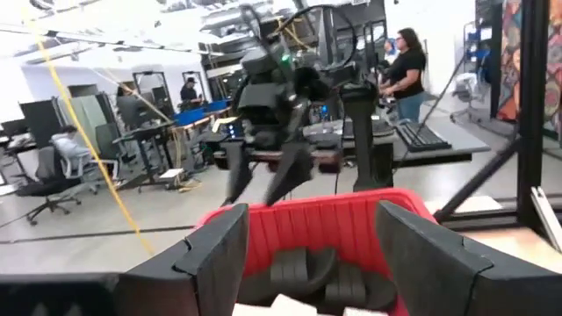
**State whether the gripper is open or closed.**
Open

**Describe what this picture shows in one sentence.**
Two dark gripper fingers are in front of a red bin holding dark objects, with a blurry robot arm behind it and a person standing in a workspace full of desks and equipment.

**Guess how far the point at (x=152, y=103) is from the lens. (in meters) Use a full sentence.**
Seen from the camera, the point at (x=152, y=103) lies at a depth of 4.33 metres.

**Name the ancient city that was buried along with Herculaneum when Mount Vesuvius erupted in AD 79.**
Pompeii

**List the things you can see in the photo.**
In view are gripper fingers, a red bin with dark objects in it, a robot arm, a keyboard, a yellow cable, desks, office chairs and people.

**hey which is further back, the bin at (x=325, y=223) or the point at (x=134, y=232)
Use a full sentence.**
Of the bin at (x=325, y=223) and the point at (x=134, y=232), the camera is farther from the point at (x=134, y=232).

